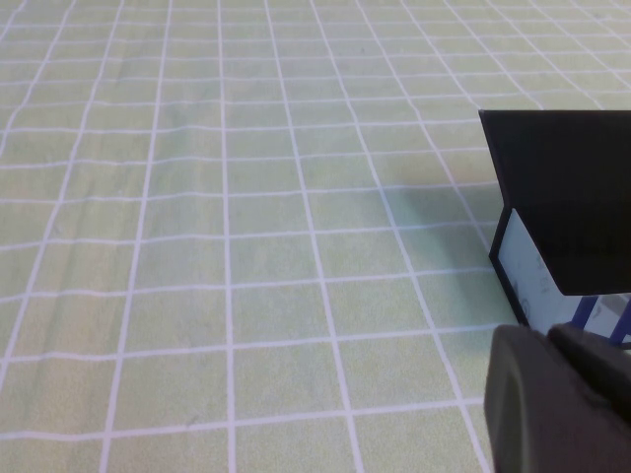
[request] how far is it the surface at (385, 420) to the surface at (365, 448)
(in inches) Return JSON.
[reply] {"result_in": 0.7}
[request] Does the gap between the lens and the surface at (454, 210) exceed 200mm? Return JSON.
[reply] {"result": true}
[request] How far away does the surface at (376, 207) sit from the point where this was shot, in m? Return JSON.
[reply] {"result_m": 0.379}
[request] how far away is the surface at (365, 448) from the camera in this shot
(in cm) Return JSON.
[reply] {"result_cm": 25.2}
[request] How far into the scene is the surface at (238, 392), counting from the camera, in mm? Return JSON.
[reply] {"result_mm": 270}
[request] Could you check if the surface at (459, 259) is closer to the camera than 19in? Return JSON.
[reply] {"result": true}
